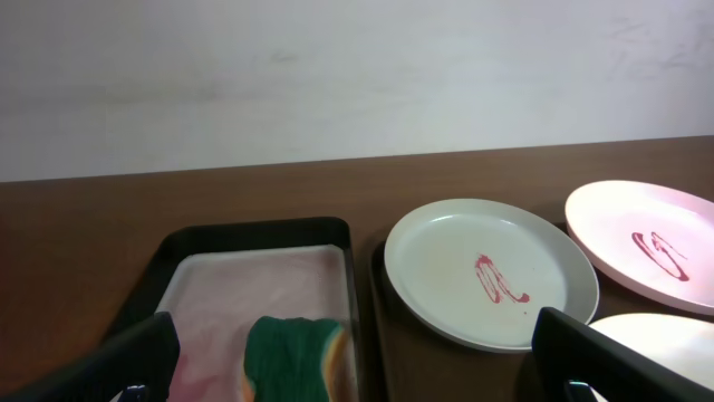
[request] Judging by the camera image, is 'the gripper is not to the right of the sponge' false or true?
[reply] false
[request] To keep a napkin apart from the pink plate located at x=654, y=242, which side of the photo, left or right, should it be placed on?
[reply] left
